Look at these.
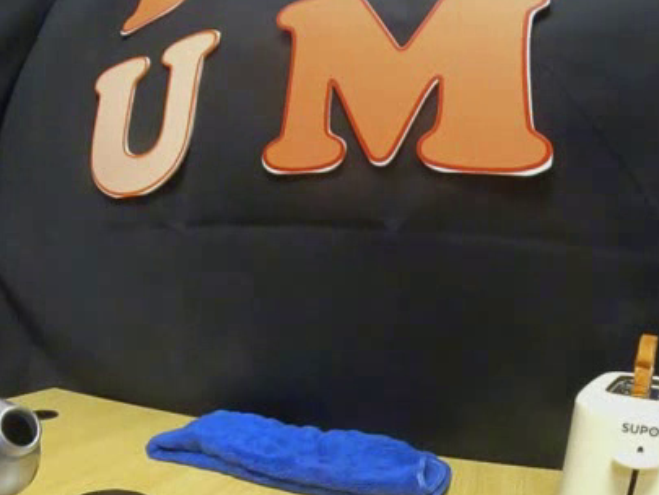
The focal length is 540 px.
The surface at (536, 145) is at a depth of 21.1 inches.
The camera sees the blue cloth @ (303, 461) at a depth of 21.2 inches.
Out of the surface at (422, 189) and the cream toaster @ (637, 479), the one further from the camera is the surface at (422, 189).
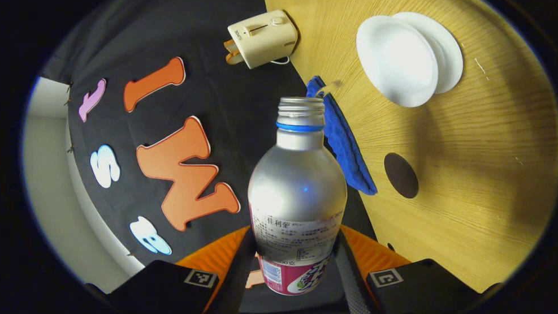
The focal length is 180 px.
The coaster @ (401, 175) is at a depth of 10.2 inches.
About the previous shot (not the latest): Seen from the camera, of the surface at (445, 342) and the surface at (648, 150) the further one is the surface at (445, 342).
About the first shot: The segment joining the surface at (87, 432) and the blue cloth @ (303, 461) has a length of 14.7 inches.
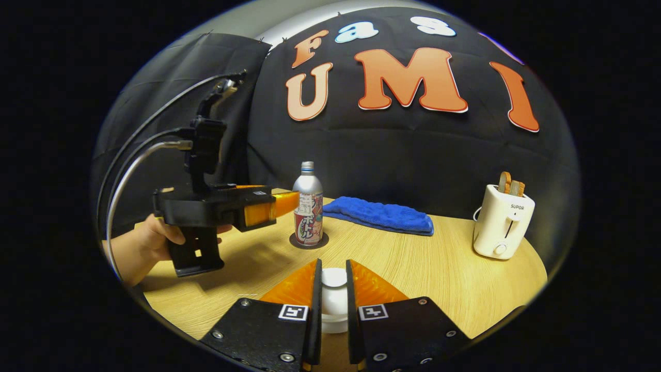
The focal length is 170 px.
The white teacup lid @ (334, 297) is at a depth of 3.7 inches.
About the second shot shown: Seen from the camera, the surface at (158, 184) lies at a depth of 21.3 inches.
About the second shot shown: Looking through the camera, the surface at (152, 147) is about 20.6 inches away.
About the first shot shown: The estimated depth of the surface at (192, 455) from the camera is 23.0 inches.
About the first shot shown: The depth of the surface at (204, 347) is 29.8 inches.
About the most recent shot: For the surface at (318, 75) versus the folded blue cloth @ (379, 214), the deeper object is the surface at (318, 75).
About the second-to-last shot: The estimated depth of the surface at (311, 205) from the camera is 3.2 inches.
